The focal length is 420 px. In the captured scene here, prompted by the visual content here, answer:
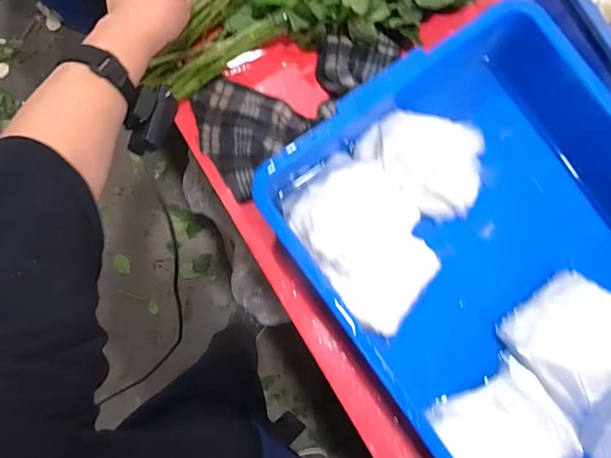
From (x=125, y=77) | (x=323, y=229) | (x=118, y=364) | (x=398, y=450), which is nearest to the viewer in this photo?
(x=125, y=77)

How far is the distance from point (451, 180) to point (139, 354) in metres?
1.149

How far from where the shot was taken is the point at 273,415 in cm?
129.4

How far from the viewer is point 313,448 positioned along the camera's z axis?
1.282 meters

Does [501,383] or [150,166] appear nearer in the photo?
[501,383]

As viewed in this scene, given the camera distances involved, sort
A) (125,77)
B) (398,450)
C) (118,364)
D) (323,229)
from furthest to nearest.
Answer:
(118,364)
(398,450)
(323,229)
(125,77)

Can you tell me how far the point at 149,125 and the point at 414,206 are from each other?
0.333 m

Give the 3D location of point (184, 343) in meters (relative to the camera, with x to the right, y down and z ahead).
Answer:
(-0.398, 0.376, 1.329)

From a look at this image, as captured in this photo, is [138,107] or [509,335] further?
[509,335]

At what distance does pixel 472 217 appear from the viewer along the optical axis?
0.687m

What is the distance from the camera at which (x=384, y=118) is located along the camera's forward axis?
0.569m

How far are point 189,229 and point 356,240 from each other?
3.190 feet

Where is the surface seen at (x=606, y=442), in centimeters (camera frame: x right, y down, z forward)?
(35.9, 25.6, 50.4)

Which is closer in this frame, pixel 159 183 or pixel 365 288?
pixel 365 288

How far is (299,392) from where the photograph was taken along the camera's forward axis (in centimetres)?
134.9

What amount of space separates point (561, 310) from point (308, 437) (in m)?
1.048

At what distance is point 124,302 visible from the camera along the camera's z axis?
4.456ft

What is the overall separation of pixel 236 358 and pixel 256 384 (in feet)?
0.268

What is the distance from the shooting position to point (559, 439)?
1.766 feet

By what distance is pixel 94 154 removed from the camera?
13.12 inches

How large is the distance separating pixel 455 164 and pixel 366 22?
22.6cm

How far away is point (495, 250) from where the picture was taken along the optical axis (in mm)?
683

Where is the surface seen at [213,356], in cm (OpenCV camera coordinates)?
(-20.0, 27.6, 88.0)
